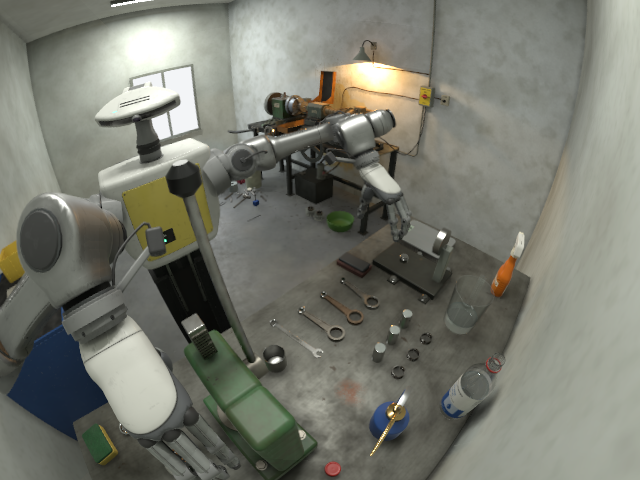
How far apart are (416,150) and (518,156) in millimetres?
975

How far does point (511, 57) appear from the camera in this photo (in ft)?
4.70

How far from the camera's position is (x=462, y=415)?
49.7 centimetres

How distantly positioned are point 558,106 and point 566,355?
6.918ft

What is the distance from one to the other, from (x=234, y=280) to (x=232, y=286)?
0.07 metres

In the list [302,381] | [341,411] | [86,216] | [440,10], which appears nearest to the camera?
[86,216]

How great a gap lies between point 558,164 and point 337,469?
7.637 feet

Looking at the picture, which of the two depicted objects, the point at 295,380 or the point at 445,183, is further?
the point at 445,183

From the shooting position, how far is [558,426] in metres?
0.16

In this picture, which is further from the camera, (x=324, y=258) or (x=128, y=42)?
(x=128, y=42)

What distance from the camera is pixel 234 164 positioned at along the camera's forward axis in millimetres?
728

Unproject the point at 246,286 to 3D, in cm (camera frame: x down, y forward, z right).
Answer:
(36.2, 211.4, -57.2)

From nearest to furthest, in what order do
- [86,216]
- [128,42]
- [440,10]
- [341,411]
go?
[86,216] < [341,411] < [440,10] < [128,42]

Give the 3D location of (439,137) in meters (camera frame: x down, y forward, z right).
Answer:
(-0.911, 2.230, 1.062)

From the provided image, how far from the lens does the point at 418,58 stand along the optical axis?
1.99 meters

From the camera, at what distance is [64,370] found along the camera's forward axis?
2.101 feet

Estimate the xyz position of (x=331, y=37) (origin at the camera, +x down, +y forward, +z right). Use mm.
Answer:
(-2181, 2480, 124)

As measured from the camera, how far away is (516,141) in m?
1.73

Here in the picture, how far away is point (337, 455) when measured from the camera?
480mm

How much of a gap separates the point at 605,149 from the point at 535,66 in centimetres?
170.3

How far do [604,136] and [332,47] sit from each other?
287.7 cm

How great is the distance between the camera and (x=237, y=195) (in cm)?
332.3

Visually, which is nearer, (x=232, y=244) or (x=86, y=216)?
(x=86, y=216)
